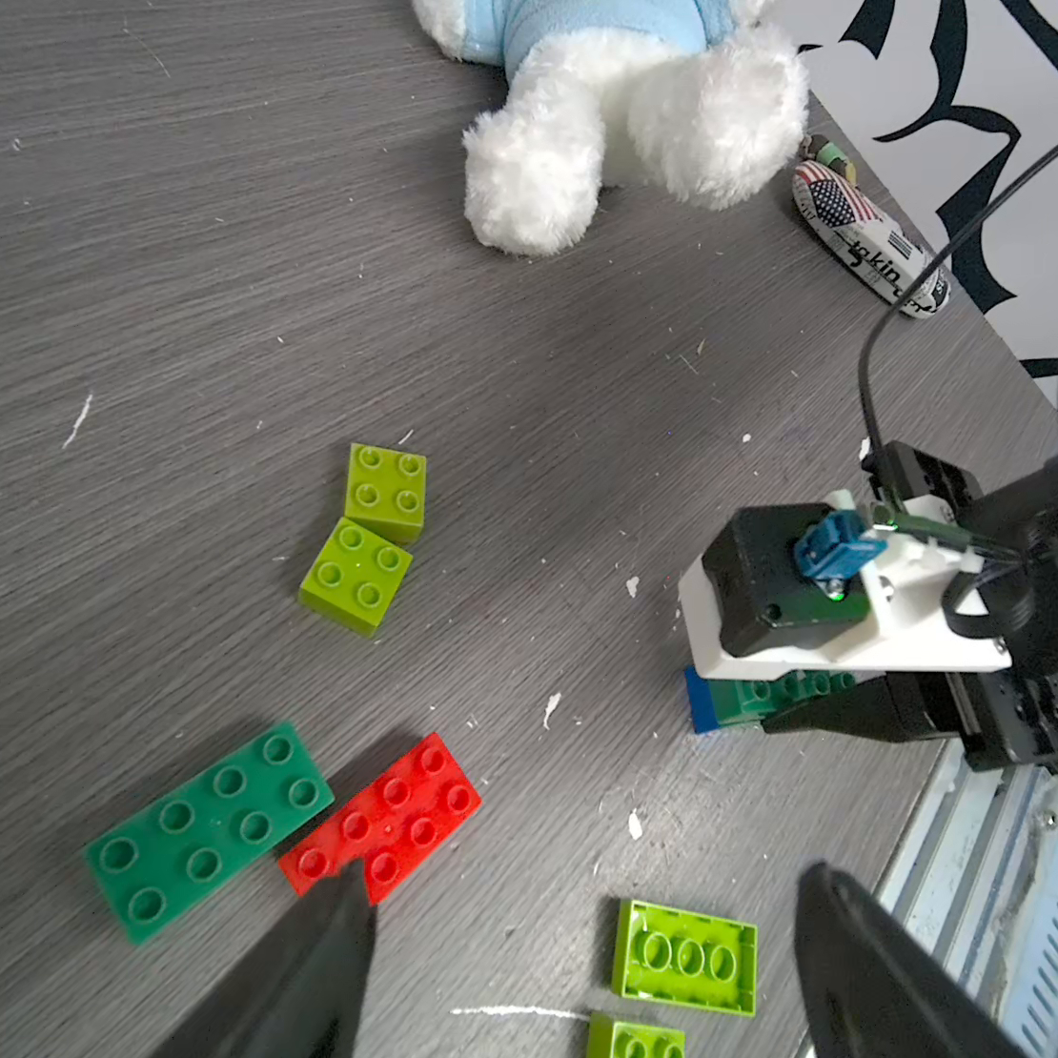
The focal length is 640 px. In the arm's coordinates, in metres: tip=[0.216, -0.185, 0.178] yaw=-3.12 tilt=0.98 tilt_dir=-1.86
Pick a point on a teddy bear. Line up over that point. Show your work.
Teddy bear: pixel (660, 92)
Going straight down, the gripper lands at: (392, 894)
Gap right in the picture ≈ 0.080 m
Gap up in the picture ≈ 0.344 m
Picture right, in the arm's axes = (cos(yaw), sin(yaw)) = (cos(-3.12), sin(-3.12)) = (-1.000, -0.022)
Picture up, in the arm's axes = (-sin(yaw), cos(yaw)) = (0.022, -1.000)
Move = gap right * picture right + gap up * picture up = 0.080 * (-1.000, -0.022) + 0.344 * (0.022, -1.000) = (-0.072, -0.346) m
Goal = tip + move = (0.216, -0.185) + (-0.072, -0.346) = (0.144, -0.531) m
Length of the move = sqrt((-0.072)^2 + (-0.346)^2) = 0.353 m
Already lined up (within 0.02 m)? 0.353 >= 0.02, so no
